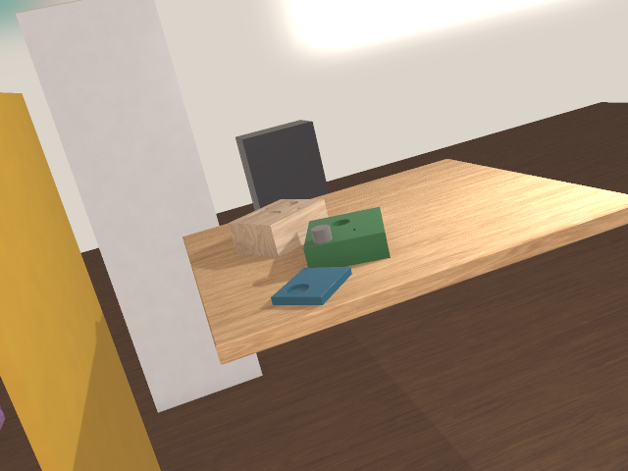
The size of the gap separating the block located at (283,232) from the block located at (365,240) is 22 millimeters.
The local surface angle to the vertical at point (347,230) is 87°.
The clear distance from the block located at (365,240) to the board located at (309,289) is 6 millimeters.
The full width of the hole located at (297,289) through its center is 37 millimeters.
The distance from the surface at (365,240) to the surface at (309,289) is 142 millimeters.
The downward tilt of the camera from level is 17°.
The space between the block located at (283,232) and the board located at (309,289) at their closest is 133 millimeters.
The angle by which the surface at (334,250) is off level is 90°.
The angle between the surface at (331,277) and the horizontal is 1°.
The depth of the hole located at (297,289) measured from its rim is 6 millimeters.
